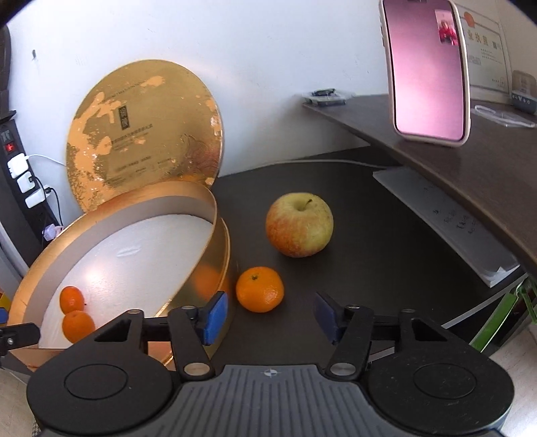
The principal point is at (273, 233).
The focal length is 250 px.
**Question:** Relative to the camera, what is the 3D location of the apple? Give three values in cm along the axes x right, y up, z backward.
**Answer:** (2.7, 1.0, -25.5)

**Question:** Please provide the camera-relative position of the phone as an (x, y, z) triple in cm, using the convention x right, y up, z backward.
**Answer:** (15.4, 12.4, -16.2)

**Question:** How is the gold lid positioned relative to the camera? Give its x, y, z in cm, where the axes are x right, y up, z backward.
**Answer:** (-22.6, 20.0, -38.4)

